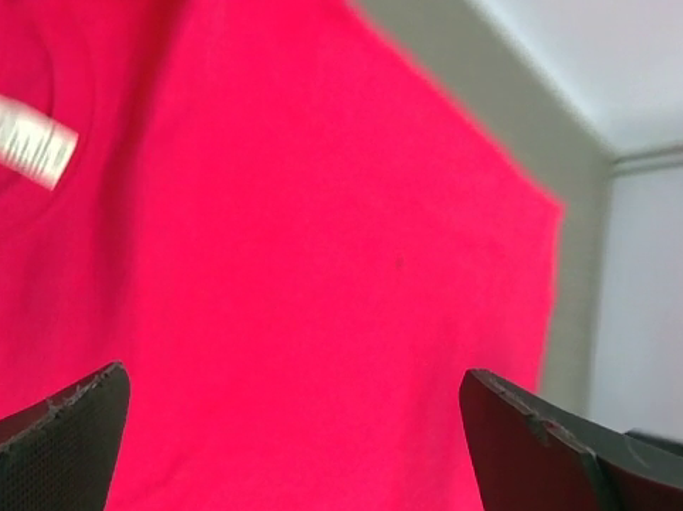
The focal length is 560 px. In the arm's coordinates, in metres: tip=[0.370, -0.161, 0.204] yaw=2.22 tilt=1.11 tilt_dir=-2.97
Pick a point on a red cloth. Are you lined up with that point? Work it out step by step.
Red cloth: at (279, 230)
Where the gripper would land if it went straight down: (59, 360)
Gap right in the picture ≈ 0.140 m
Gap up in the picture ≈ 0.084 m
Picture right, in the arm's axes = (cos(yaw), sin(yaw)) = (cos(2.22), sin(2.22)) = (-0.605, 0.797)
Picture up, in the arm's axes = (-sin(yaw), cos(yaw)) = (-0.797, -0.605)
Move = gap right * picture right + gap up * picture up = 0.140 * (-0.605, 0.797) + 0.084 * (-0.797, -0.605) = (-0.152, 0.061) m
Goal = tip + move = (0.370, -0.161) + (-0.152, 0.061) = (0.218, -0.100) m
Length of the move = sqrt((-0.152)^2 + 0.061^2) = 0.164 m
Lined up (within 0.02 m)? 0.164 >= 0.02, so no
